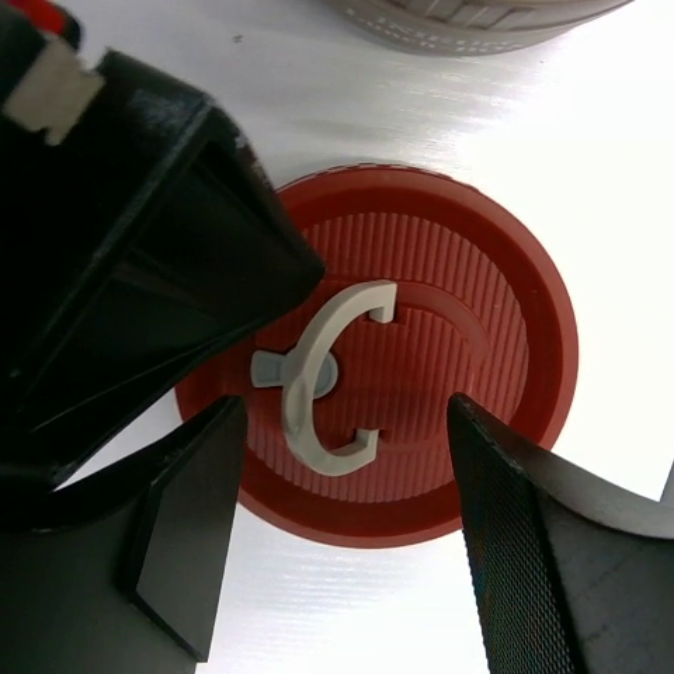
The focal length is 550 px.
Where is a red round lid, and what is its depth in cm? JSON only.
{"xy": [482, 329], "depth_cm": 15.8}
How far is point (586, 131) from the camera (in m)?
0.153
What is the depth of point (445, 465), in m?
0.175
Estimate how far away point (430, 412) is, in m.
0.166
